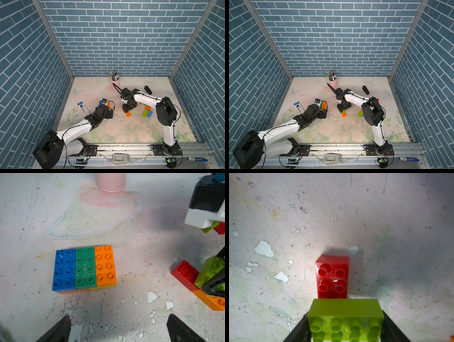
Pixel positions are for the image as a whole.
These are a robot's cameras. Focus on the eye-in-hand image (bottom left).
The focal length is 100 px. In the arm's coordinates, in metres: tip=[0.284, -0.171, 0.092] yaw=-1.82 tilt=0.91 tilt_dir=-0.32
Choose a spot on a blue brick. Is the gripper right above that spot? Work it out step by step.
Blue brick: pixel (64, 269)
Where the gripper would land: (114, 313)
Error right in the image ≈ -0.083 m
Error up in the image ≈ 0.059 m
Image right, in the arm's axes = (cos(yaw), sin(yaw)) = (cos(-1.82), sin(-1.82)) = (-0.247, -0.969)
Image up, in the arm's axes = (-sin(yaw), cos(yaw)) = (0.969, -0.247)
Move = error right × image right + error up × image up = -0.083 × (-0.247, -0.969) + 0.059 × (0.969, -0.247) = (0.078, 0.066) m
New position = tip + move = (0.284, -0.171) + (0.078, 0.066) = (0.362, -0.105) m
Length of the move = √(0.078² + 0.066²) = 0.102 m
Lined up (within 0.02 m)? 0.102 ≥ 0.02, so no
